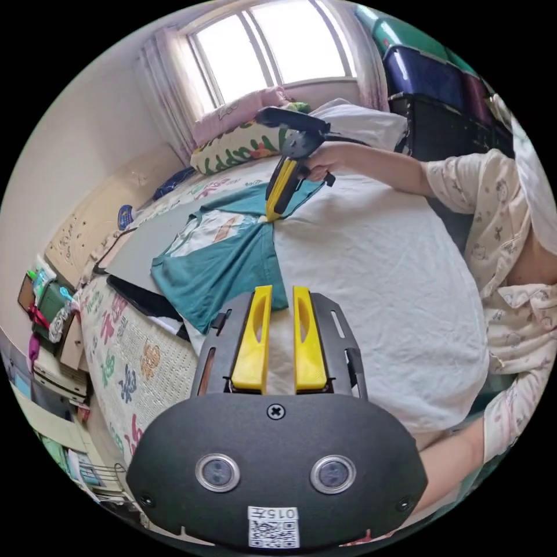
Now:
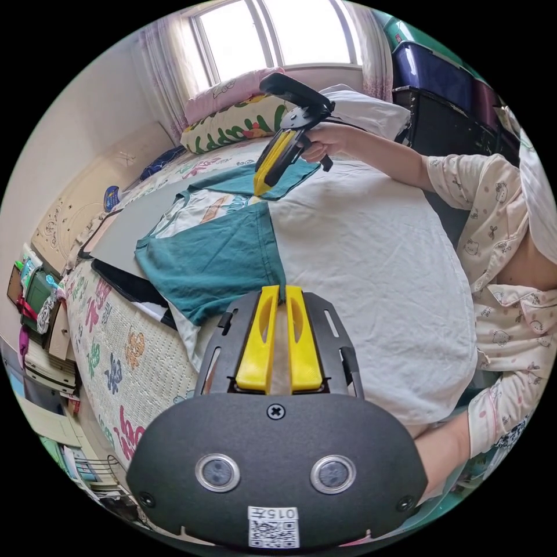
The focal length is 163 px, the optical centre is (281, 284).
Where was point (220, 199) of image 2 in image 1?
[231, 220]
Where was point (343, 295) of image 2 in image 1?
[350, 306]
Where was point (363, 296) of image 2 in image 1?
[369, 306]
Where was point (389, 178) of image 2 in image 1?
[391, 189]
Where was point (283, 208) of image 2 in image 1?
[290, 226]
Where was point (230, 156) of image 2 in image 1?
[238, 177]
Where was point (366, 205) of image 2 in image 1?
[370, 217]
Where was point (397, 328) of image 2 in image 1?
[404, 335]
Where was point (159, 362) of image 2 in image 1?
[173, 373]
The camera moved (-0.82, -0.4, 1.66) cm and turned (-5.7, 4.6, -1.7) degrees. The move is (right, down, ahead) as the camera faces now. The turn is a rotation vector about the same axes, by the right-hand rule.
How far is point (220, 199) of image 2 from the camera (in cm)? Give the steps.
In image 1: (231, 220)
Lens distortion: too large to triangulate
Depth ≈ 53.9 cm
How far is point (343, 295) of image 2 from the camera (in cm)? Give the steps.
In image 1: (350, 306)
Lens distortion: small
With the camera's turn undone = (350, 306) rotated by (5.7, -4.6, 1.7) degrees = (334, 291)
Shift in x = 334 - 343 = -9 px, too small to triangulate
Depth ≈ 28.1 cm
